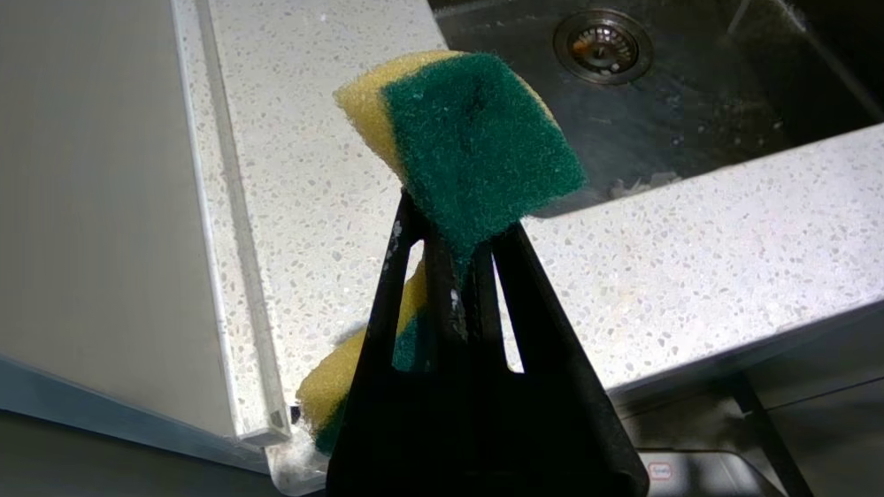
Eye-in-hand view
Edge to edge, the drain strainer spans 11 centimeters.
The range from the camera to the drain strainer is 67 centimeters.
